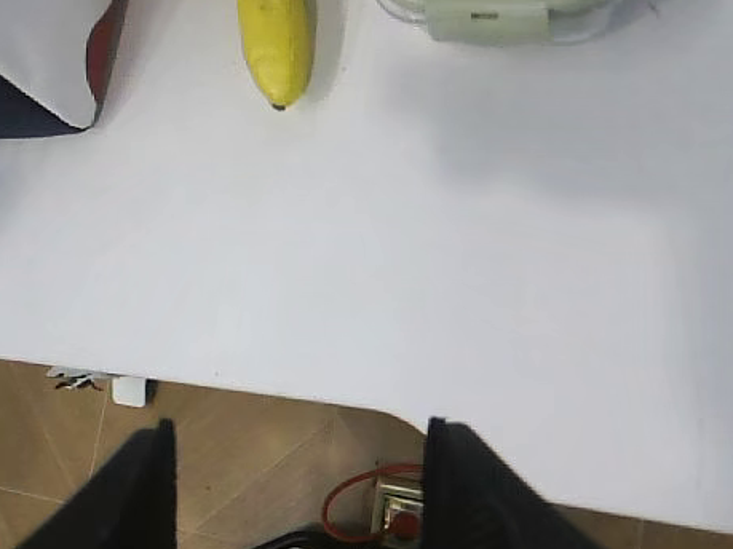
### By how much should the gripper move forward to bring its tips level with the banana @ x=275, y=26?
273 mm

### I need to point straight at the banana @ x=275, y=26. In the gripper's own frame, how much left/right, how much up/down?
3 mm left, 44 mm up

